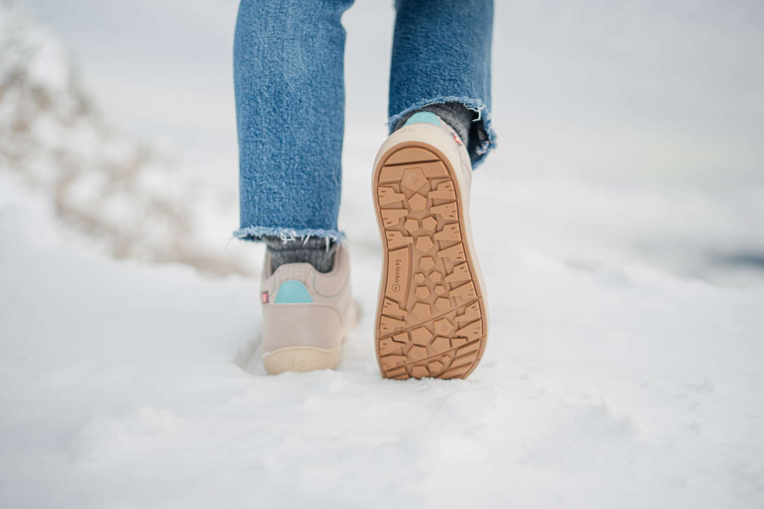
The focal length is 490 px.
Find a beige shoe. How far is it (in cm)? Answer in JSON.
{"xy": [427, 255], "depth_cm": 48.3}
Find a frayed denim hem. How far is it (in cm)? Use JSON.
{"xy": [287, 233], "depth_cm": 53.2}
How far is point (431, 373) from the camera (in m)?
0.53
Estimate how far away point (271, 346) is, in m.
0.57
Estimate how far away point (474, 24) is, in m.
0.54
